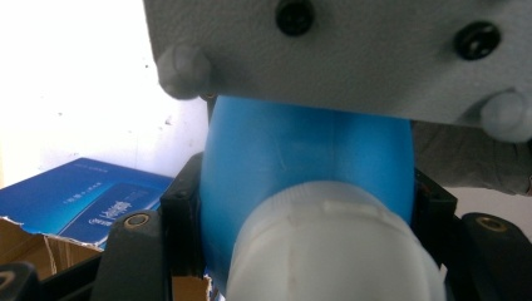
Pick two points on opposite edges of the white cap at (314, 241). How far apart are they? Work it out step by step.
Physical size ≈ 3.9 cm
Edges: (236, 241), (418, 241)
Size in pixels = 418 - 236 = 182 px
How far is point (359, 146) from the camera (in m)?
0.07
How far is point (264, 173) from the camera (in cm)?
7.1
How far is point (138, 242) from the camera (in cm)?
6.5
